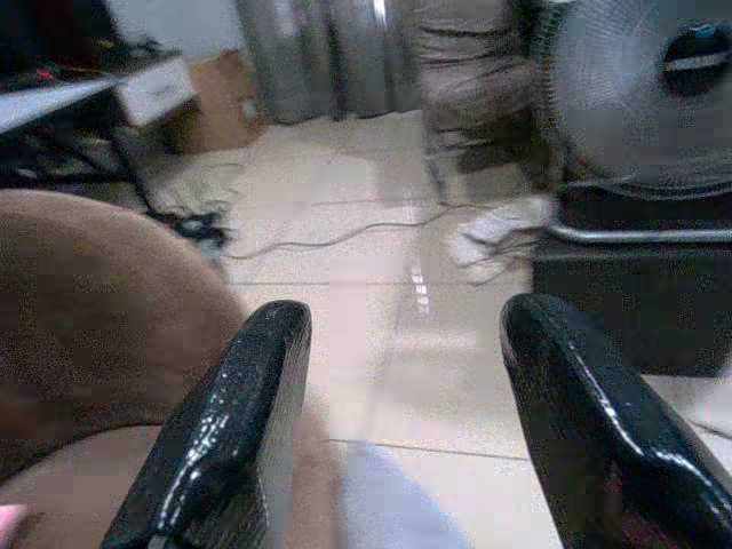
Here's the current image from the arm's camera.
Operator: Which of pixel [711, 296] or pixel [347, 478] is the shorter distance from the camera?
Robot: pixel [347, 478]
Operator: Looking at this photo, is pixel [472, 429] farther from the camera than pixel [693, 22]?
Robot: yes
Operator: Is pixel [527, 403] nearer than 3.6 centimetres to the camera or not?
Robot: no
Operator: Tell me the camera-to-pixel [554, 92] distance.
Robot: about 81.6 centimetres
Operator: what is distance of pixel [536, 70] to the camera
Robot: about 85.3 centimetres
